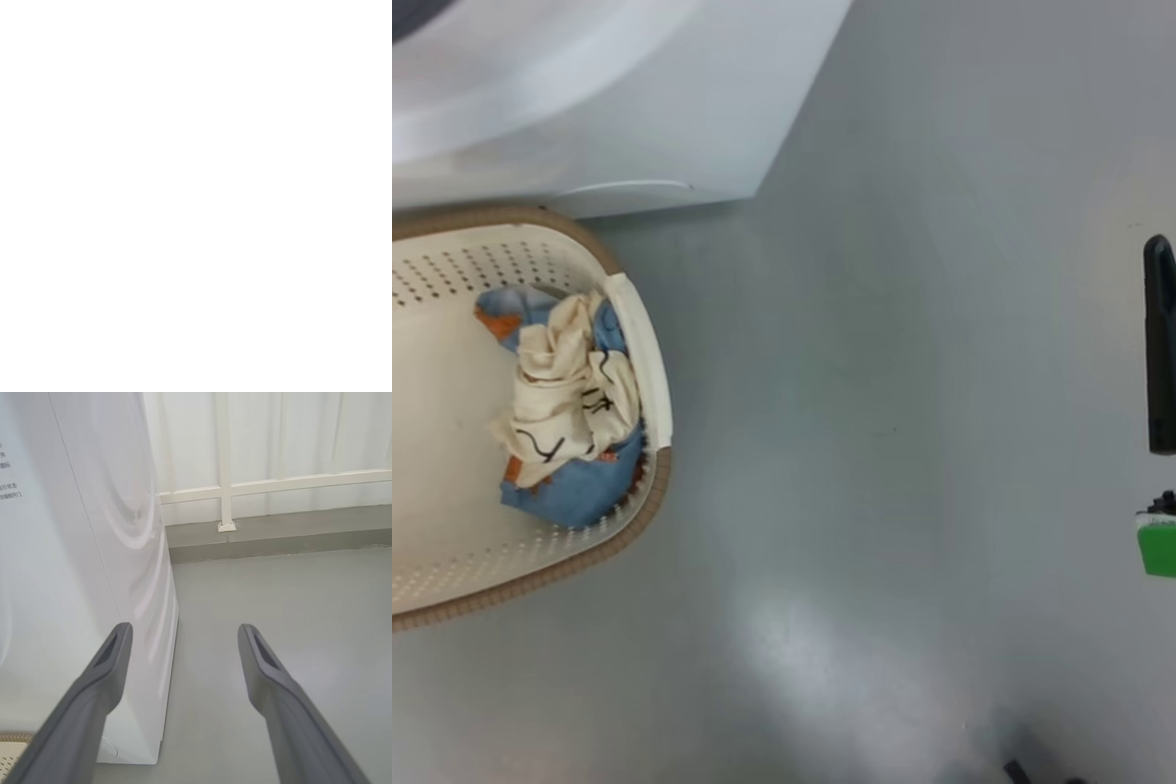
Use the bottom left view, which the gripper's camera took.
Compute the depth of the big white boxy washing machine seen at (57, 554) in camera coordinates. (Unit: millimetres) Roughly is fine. 215 millimeters
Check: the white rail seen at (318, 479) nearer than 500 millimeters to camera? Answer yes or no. no
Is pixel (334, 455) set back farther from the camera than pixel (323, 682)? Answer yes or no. yes
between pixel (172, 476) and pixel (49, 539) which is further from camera pixel (172, 476)
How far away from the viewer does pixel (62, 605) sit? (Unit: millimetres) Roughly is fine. 241 millimeters
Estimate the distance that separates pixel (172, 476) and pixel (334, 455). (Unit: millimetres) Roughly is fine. 601 millimeters
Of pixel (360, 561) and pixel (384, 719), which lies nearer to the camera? pixel (384, 719)
